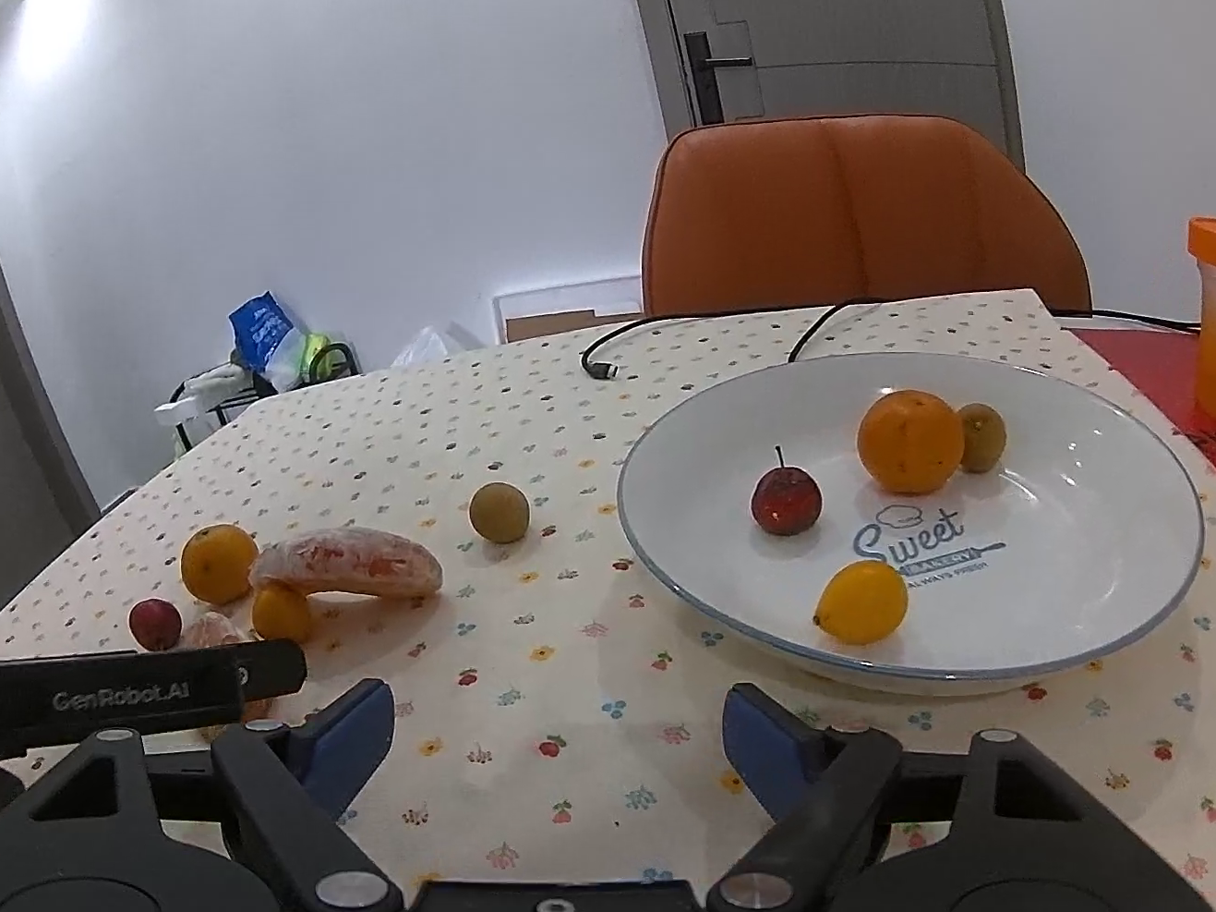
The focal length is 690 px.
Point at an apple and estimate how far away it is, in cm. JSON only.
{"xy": [785, 502], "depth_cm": 23.6}
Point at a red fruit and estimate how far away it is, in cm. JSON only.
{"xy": [154, 623], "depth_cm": 26.9}
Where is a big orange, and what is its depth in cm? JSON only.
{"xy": [908, 443], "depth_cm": 23.3}
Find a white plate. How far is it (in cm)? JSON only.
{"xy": [1036, 568], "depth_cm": 19.4}
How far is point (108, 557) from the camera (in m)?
0.384
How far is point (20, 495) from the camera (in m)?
2.152
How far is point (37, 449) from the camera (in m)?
2.201
